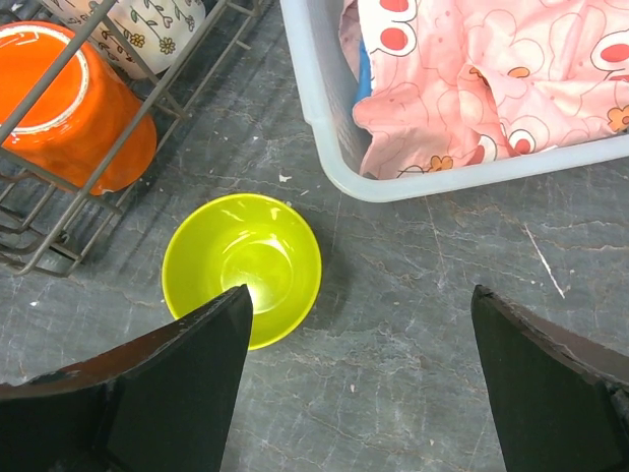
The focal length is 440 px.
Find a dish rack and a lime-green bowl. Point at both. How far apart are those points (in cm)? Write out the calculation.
Dish rack: at (21, 221), depth ≈ 34.5 cm
Lime-green bowl: at (243, 241), depth ≈ 35.5 cm
Offset in the image plane ≈ 17.4 cm
Depth offset = 35.5 - 34.5 = 1.0 cm
Total distance = √(offset in the image plane² + depth offset²) = √(17.4² + 1.0²) = 17.4 cm
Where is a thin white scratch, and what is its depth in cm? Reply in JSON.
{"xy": [524, 224], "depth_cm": 37.4}
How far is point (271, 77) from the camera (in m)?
0.403
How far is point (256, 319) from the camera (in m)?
0.342
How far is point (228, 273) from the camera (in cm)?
35.4
